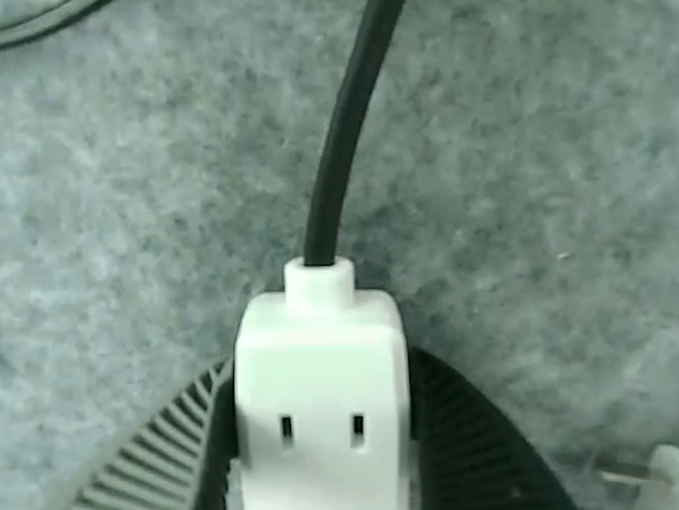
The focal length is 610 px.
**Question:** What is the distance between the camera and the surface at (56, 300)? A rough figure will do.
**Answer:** 5 inches

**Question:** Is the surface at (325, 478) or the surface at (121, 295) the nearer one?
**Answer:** the surface at (325, 478)

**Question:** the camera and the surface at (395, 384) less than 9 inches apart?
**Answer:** yep

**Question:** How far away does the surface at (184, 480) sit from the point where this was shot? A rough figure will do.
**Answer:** 3 inches

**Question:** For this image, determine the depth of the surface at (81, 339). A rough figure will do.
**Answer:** 6 inches

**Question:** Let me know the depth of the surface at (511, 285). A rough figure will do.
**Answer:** 5 inches

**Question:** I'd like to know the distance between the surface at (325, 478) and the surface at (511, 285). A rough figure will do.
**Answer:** 2 inches

